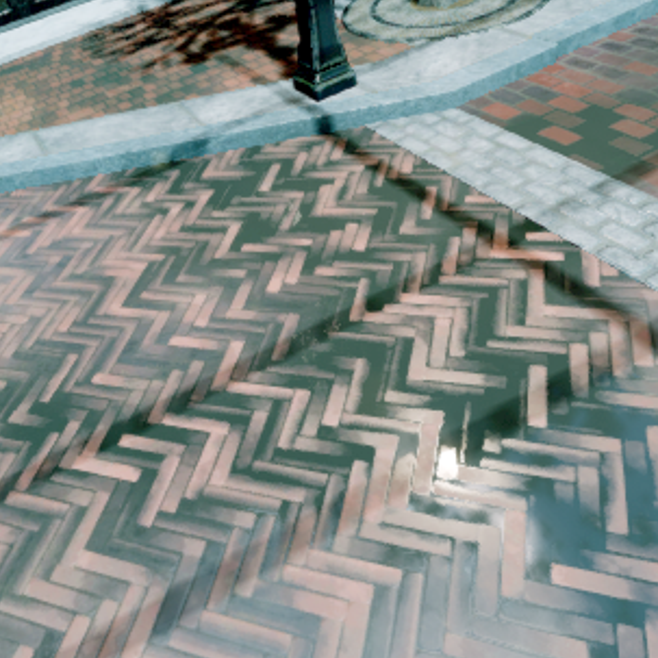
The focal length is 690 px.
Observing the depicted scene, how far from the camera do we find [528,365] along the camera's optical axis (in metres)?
3.45

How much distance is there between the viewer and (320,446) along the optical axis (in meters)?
3.22

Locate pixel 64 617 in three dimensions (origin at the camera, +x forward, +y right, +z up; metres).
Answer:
(2.72, -1.06, -1.14)

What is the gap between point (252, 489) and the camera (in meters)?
3.08

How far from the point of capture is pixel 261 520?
298 centimetres

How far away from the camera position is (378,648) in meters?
2.59

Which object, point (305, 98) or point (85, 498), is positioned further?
point (305, 98)

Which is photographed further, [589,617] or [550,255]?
[550,255]

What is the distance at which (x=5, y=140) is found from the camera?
18.8ft

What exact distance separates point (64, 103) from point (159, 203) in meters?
2.24

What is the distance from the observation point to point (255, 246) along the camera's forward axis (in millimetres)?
4356

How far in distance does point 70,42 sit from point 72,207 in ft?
12.0

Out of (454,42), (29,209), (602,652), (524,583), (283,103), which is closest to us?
(602,652)

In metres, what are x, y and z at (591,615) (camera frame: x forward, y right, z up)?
(2.64, 0.84, -0.94)

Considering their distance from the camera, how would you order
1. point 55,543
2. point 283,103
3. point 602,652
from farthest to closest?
point 283,103 → point 55,543 → point 602,652

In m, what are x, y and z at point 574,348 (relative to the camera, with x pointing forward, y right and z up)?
(3.49, 1.09, -0.07)

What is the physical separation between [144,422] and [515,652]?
1.83 metres

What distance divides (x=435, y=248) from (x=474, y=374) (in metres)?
0.98

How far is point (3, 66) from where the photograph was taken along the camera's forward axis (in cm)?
726

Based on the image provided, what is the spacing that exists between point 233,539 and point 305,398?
783 mm

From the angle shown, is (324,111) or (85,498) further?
(324,111)

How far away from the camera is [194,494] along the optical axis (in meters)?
3.09

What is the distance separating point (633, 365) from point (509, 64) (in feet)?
9.61
